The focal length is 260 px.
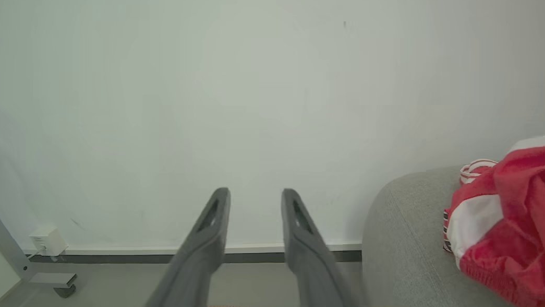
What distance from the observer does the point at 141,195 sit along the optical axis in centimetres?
70.8

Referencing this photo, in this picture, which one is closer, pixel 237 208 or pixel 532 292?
pixel 532 292

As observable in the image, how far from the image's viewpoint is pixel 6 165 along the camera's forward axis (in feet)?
2.403

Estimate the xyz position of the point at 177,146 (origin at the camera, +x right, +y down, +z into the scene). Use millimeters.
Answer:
(-244, -17, 638)

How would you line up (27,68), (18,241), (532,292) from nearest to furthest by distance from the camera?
(532,292), (27,68), (18,241)

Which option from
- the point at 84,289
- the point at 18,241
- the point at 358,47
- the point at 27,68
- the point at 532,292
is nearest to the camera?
the point at 532,292

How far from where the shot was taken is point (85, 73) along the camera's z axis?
598 mm

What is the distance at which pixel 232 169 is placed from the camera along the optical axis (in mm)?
644

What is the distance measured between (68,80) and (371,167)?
0.764 m

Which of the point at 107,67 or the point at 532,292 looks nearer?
the point at 532,292

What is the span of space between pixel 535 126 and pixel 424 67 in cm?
26.2

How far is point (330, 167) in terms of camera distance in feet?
2.002

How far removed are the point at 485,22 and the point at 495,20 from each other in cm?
1.5

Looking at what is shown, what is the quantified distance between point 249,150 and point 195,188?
193 millimetres

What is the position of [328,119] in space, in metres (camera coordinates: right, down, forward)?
(0.120, -0.072, 0.570)

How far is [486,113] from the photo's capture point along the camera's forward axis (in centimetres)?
52.4

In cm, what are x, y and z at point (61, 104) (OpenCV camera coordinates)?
(-54.9, -13.0, 63.3)

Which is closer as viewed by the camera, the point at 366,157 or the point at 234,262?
the point at 366,157

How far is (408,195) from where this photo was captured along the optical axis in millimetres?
404

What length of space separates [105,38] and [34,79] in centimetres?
25.2

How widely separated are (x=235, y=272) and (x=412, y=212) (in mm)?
546

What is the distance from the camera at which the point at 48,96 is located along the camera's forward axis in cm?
63.1

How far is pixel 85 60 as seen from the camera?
1.924 feet
